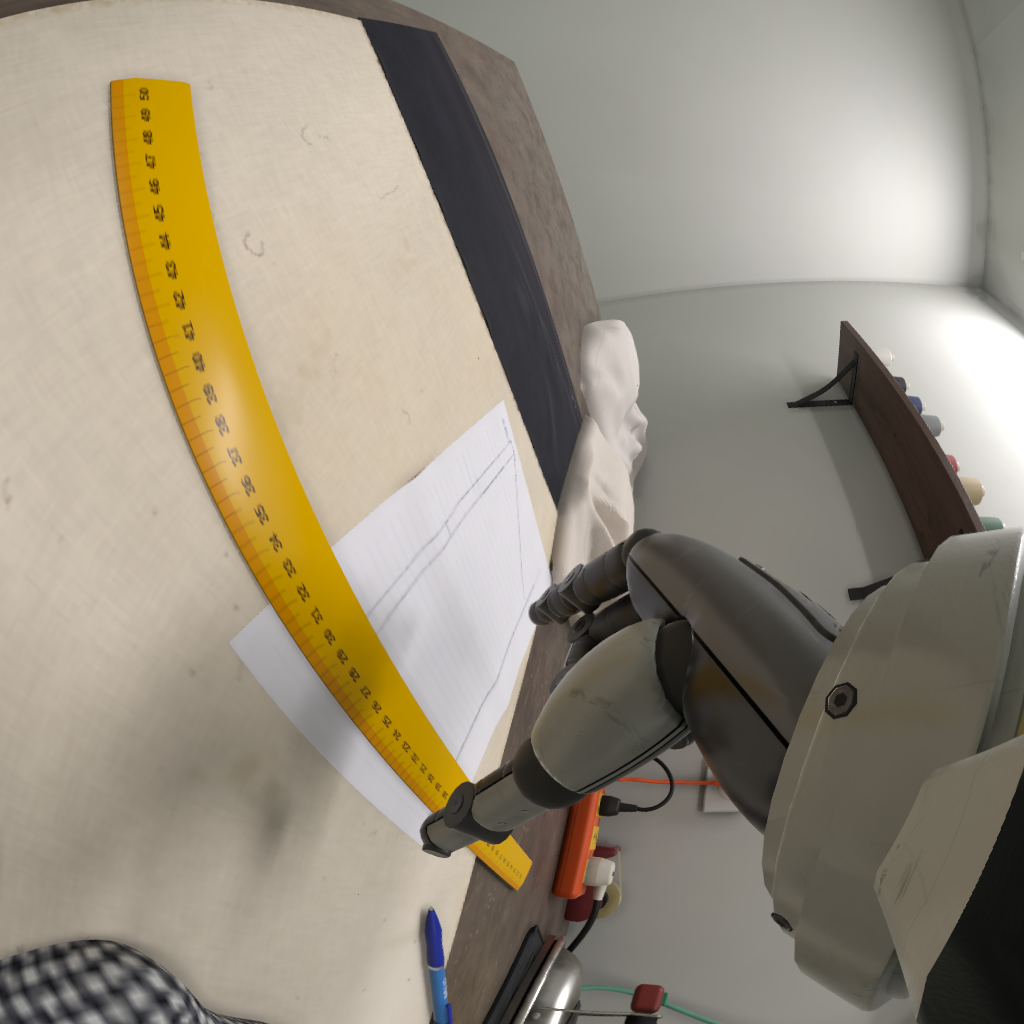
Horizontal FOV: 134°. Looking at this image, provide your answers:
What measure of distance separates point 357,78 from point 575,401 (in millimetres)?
419

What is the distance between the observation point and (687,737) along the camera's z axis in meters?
0.103

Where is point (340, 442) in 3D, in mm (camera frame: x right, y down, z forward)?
(-66, -27, 159)

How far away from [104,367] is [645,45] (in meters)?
1.888

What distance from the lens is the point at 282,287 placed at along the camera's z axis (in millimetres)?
128

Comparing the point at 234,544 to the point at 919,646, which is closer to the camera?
the point at 919,646

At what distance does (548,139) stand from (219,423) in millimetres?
1817

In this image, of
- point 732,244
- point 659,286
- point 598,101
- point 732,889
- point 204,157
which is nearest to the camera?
point 204,157

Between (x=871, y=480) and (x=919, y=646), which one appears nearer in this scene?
(x=919, y=646)

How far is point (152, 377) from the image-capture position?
87mm

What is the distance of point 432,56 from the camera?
0.219 metres

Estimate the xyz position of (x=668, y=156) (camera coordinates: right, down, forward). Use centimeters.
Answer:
(58.8, -133.7, 119.3)

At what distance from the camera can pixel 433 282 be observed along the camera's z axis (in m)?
0.225

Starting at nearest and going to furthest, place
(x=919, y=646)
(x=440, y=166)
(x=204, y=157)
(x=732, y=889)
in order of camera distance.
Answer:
(x=919, y=646), (x=204, y=157), (x=440, y=166), (x=732, y=889)

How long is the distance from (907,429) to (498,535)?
2.808 ft

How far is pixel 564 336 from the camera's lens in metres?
0.502

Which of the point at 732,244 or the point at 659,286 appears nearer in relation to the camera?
the point at 732,244

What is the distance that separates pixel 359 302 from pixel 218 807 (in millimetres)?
197

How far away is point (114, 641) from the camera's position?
73 millimetres

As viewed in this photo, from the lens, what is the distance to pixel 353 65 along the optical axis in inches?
5.56

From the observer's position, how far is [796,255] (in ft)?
4.338

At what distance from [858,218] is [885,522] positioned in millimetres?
1448

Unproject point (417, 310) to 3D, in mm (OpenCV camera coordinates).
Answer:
(-50, -106, 210)
